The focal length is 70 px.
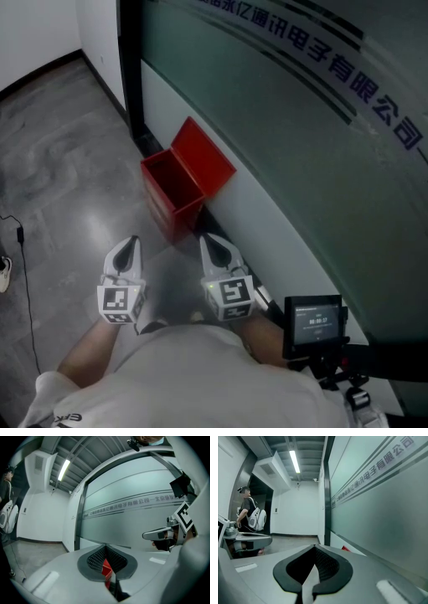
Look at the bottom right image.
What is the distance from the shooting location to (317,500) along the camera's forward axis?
3314 millimetres

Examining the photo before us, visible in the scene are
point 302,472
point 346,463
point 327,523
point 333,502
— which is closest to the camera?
point 346,463

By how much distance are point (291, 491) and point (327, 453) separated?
2.767 m

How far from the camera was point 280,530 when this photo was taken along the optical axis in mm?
3110

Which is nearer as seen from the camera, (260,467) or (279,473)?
(260,467)

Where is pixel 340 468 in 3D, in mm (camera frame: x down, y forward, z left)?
(-652, 696, -248)

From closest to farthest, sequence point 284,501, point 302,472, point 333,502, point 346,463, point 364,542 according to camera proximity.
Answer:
point 364,542 < point 346,463 < point 333,502 < point 302,472 < point 284,501

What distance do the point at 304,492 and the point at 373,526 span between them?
3465 mm

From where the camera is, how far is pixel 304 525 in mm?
3292

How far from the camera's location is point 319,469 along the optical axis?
232.2 cm

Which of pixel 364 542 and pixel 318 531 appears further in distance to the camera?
pixel 318 531

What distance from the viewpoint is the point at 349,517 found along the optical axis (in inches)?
25.07

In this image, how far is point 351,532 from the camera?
61.1cm

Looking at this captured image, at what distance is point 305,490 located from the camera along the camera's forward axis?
3.194m

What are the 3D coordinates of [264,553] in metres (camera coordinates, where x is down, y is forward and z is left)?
(1.002, 1.325, 1.590)

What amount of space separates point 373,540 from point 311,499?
3.270m

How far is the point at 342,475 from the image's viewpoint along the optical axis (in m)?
0.689

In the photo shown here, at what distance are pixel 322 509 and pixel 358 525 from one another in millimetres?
1497

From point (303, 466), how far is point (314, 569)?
3.363 metres

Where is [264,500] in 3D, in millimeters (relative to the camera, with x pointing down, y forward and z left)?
(-1117, 2985, 3551)

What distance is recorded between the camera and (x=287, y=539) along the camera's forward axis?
2.821 m

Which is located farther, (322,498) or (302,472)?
(302,472)

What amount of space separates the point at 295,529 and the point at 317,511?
1482 mm
